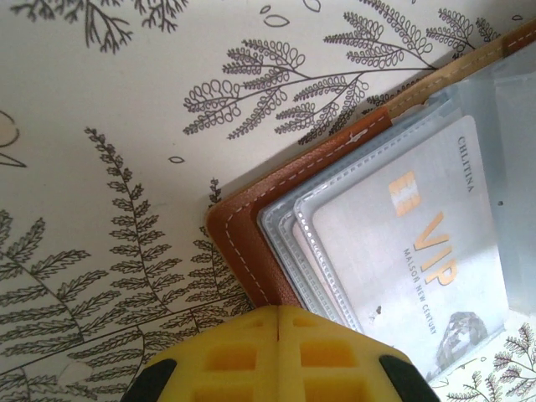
Input: In tool terms, how much left/right and up/down until the tool tip points at the grey credit card located at 419,251? No need to be exact.
Output: Right by 4 centimetres; up by 2 centimetres.
Input: In the approach direction, what's the distance between the fingertips and the grey credit card located at 419,251? No need to be exact.
Output: ~1 centimetre.
